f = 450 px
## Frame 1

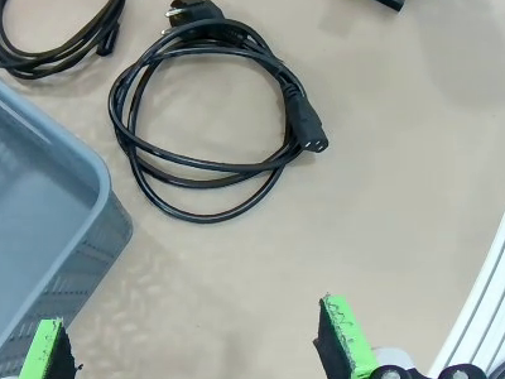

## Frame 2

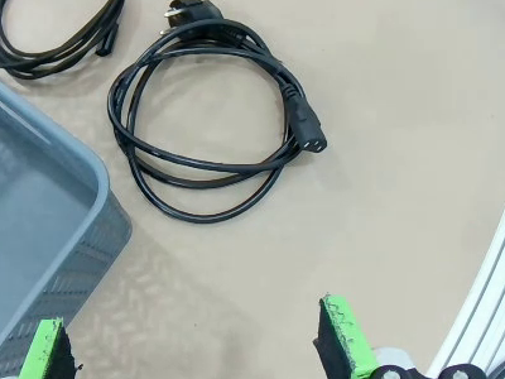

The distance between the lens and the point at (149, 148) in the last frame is 33 cm.
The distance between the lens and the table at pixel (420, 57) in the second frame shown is 40 cm.
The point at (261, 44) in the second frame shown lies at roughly 37 cm from the camera.
